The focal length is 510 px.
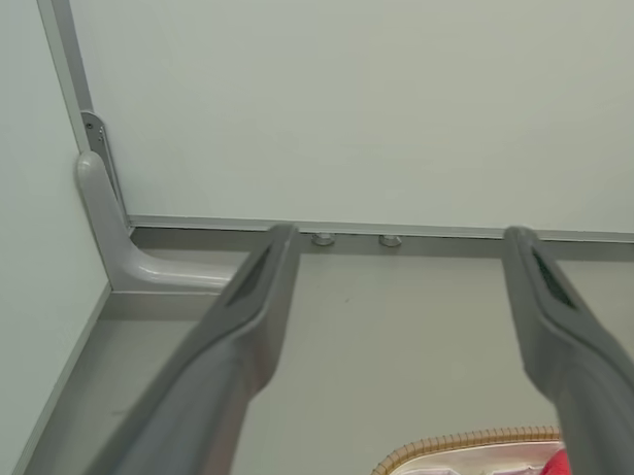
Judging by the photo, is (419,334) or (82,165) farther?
(419,334)

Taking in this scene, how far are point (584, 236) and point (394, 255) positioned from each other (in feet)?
1.019

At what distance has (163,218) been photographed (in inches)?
29.82

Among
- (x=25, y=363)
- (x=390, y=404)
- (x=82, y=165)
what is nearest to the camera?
(x=25, y=363)

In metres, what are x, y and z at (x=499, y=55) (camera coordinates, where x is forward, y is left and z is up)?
(0.584, -0.226, 0.227)

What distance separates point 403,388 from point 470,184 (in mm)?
301

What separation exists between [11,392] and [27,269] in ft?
0.344

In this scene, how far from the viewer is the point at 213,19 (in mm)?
573

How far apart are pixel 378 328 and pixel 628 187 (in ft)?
1.425

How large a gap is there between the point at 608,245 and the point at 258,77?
0.681 m

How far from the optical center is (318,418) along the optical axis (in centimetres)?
60.1

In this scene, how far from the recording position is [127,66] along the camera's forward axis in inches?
24.13

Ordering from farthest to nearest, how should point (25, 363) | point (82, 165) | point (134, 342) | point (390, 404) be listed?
point (134, 342), point (390, 404), point (82, 165), point (25, 363)

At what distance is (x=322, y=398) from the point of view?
2.039 ft

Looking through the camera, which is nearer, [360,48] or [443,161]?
[360,48]

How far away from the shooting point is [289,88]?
62.2cm

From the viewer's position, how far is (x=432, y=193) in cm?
71.7

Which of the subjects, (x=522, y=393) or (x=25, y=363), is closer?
(x=25, y=363)

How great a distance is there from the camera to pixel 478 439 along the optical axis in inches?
16.50

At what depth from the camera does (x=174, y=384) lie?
0.242ft

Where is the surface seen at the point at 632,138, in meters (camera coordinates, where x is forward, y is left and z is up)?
(0.647, -0.448, 0.141)

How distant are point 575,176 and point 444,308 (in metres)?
0.276

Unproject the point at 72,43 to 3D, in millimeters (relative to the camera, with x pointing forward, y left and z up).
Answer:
(591, 274, 221)
